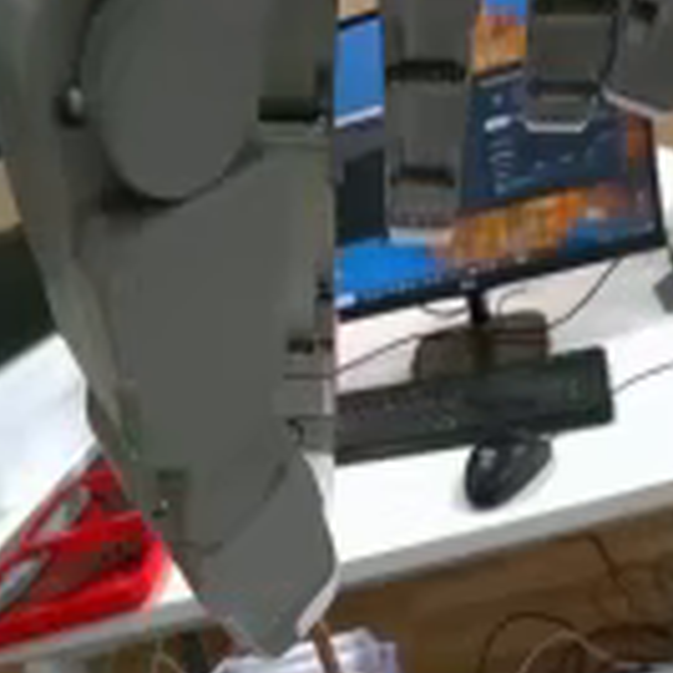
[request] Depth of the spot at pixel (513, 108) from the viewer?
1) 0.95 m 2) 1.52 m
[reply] 1
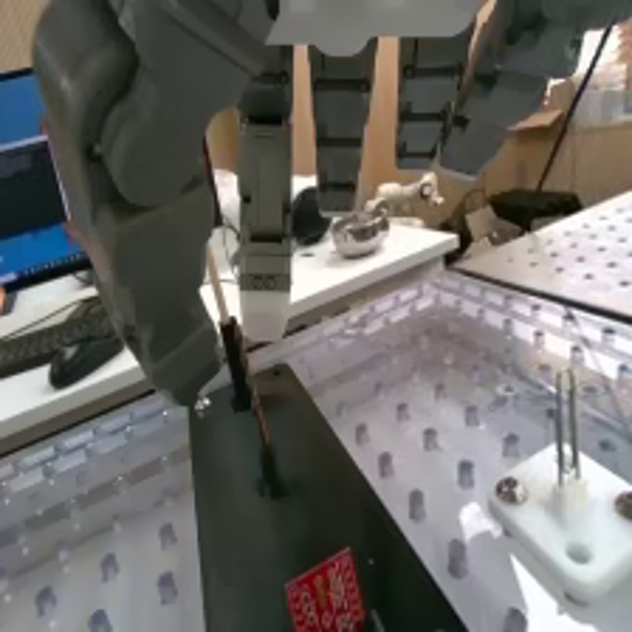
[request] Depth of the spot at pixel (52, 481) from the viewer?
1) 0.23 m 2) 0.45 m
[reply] 1
